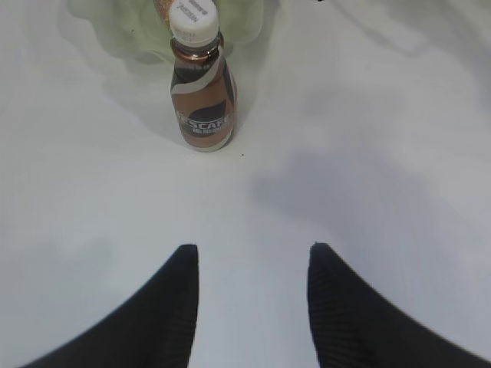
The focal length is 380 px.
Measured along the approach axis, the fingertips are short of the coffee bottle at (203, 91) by 19 centimeters.
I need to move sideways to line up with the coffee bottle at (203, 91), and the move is 4 centimeters left.
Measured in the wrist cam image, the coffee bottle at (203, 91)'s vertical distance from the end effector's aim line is 3 centimeters up.
